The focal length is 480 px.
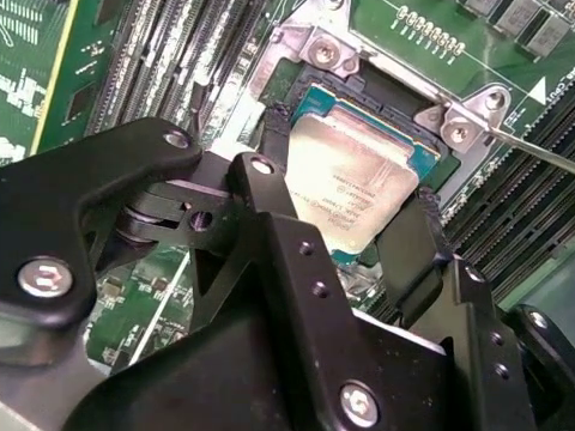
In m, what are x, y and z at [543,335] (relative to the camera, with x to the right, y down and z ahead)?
(0.059, 0.028, 0.106)

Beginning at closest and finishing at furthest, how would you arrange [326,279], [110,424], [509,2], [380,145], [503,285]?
[110,424] → [326,279] → [509,2] → [380,145] → [503,285]

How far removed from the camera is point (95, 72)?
0.13m

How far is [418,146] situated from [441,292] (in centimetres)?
4.8

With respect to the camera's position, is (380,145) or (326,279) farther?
(380,145)

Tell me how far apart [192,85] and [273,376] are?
0.10 meters

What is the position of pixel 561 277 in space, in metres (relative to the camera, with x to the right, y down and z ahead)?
(0.099, 0.022, 0.168)

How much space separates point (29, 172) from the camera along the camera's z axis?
0.08 meters

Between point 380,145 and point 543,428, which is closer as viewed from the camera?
point 543,428

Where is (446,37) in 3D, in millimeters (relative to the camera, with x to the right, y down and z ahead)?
(44, -50, 130)

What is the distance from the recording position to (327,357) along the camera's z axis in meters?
0.07

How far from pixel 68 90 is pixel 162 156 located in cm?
4.5

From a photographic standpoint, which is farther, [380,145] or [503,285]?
[503,285]

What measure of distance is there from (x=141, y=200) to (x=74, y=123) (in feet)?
0.19

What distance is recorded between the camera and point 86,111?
0.469 feet

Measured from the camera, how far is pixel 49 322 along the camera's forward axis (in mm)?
59

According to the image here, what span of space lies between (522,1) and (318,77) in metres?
0.06

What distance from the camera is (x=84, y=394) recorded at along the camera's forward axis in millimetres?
62

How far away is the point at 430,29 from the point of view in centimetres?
12.9

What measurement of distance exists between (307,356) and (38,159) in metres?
0.06

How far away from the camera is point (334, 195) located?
15.0cm

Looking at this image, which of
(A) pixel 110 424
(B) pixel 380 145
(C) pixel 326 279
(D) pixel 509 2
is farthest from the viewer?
(B) pixel 380 145

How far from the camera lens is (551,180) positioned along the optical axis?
147 millimetres
